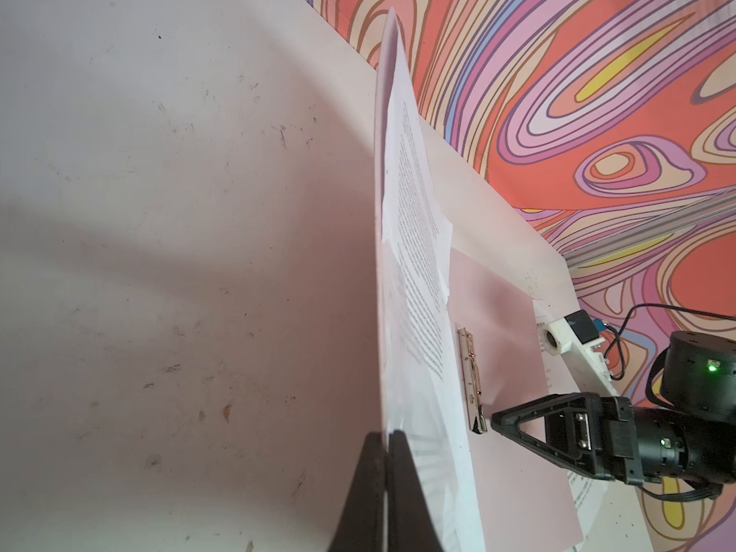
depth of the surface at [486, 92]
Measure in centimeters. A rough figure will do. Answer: 50 centimeters.
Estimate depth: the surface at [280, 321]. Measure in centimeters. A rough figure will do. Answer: 21 centimeters.
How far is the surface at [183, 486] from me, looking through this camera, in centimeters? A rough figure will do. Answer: 15 centimeters.
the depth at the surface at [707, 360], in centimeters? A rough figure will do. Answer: 27 centimeters.
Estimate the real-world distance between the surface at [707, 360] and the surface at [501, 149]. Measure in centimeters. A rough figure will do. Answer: 43 centimeters.
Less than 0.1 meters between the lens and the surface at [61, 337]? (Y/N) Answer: N.
